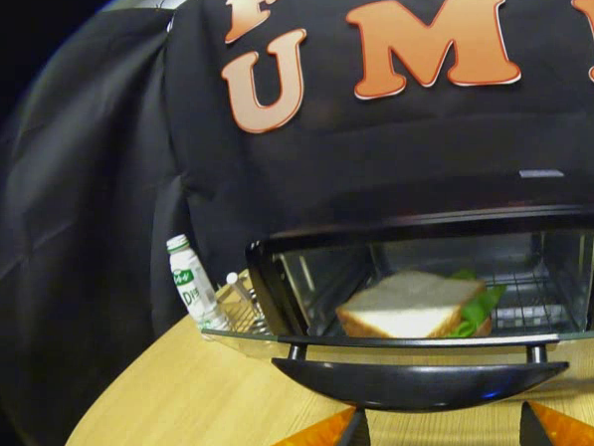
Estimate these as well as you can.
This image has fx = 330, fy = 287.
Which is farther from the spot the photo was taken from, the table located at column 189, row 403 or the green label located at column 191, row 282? green label
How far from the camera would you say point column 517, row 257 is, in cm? 33.0
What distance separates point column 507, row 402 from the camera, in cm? 18.4
